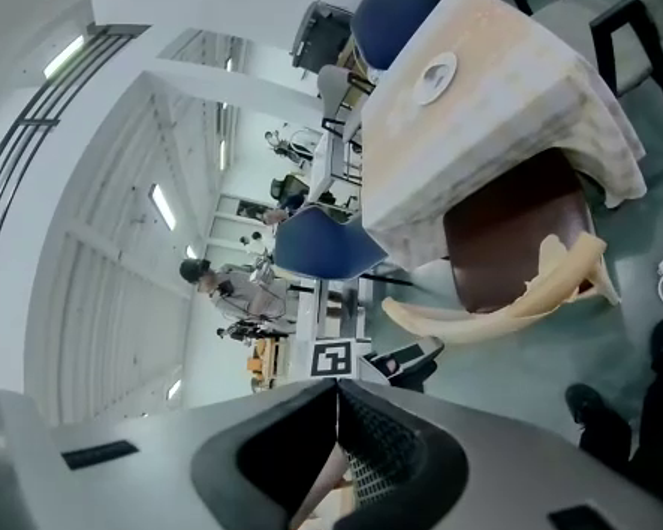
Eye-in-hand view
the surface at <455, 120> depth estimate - 0.371 meters.
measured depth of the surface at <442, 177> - 0.413 meters.
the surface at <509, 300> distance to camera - 0.436 meters.
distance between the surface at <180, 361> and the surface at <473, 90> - 6.184 meters.
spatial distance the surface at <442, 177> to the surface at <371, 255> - 0.638 meters.
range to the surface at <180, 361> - 4.477 meters.
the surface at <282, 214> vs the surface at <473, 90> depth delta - 2.291 meters.
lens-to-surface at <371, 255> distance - 1.036 meters.
